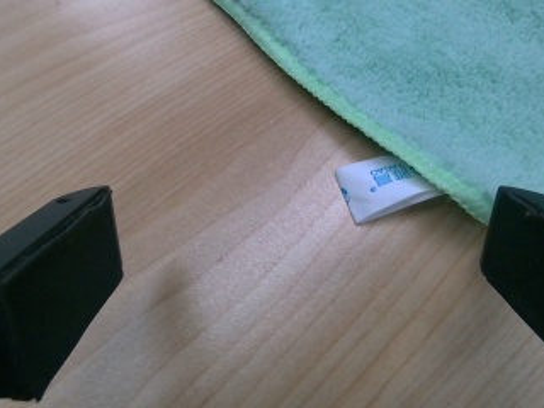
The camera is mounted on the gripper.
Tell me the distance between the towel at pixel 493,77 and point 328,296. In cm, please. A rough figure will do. Approx. 11 cm.
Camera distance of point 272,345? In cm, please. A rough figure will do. Approx. 11 cm.
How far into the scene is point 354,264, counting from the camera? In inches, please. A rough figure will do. Approx. 5 in.
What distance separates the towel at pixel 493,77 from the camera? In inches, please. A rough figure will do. Approx. 5 in.
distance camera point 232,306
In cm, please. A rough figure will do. Approx. 11 cm.
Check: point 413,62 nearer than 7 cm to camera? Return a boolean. False
